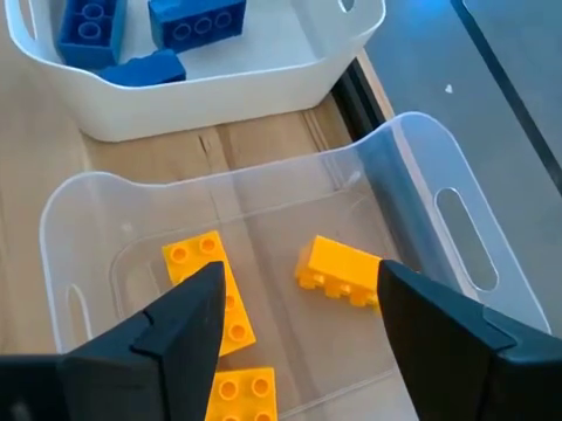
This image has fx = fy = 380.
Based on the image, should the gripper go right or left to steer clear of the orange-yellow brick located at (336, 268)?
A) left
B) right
A) left
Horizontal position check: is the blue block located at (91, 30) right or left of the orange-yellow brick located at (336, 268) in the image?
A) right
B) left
B) left
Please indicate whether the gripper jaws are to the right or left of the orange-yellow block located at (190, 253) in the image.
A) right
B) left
A) right
